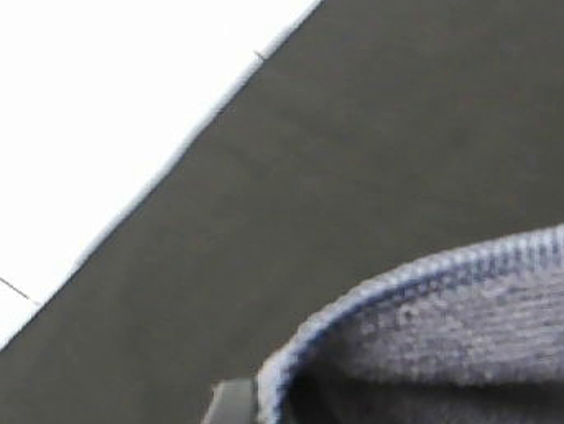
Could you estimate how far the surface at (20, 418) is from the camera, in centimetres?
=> 77.6 cm.
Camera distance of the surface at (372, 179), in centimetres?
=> 67.0 cm.
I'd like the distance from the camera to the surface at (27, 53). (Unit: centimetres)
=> 76.3 cm.
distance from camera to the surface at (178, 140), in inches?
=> 34.4 in.
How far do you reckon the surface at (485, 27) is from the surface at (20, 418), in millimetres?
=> 560 mm.
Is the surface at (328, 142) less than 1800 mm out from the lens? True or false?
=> True.
